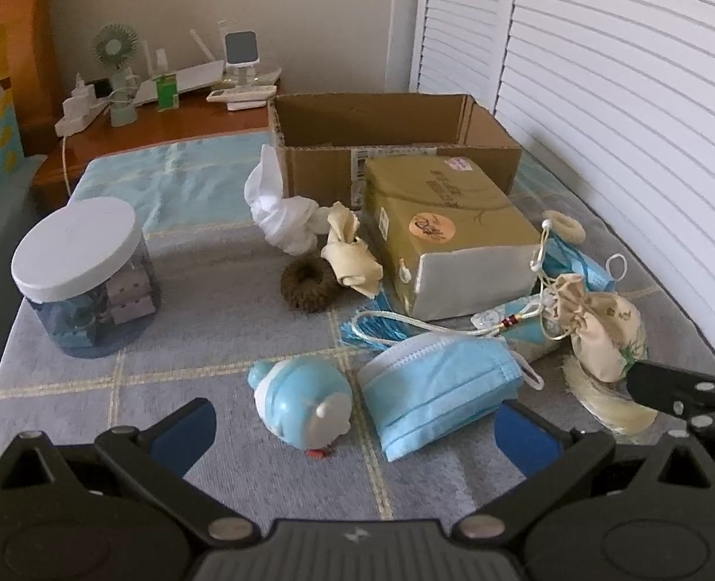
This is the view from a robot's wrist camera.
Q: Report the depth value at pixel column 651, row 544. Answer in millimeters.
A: Depth: 46 millimeters.
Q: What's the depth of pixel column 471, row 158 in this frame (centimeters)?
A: 35.6 centimeters.
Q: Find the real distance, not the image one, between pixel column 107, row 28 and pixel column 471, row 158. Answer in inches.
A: approx 28.1 inches
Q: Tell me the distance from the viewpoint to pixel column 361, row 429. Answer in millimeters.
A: Looks like 225 millimeters.
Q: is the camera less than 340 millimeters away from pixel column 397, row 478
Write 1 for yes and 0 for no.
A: 1
